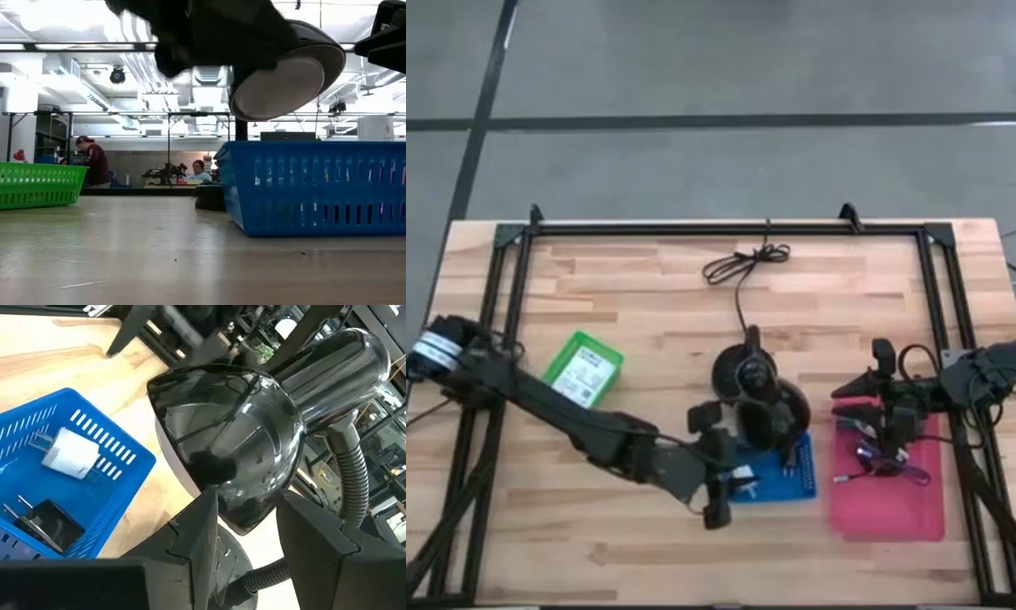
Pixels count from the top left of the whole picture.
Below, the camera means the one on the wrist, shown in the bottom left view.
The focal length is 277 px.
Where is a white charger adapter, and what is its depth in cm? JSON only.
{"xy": [69, 453], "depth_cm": 25.7}
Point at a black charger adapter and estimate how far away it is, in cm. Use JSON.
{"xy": [44, 523], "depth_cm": 21.9}
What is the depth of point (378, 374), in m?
0.20
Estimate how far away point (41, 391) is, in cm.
32.1
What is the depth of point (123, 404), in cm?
42.9
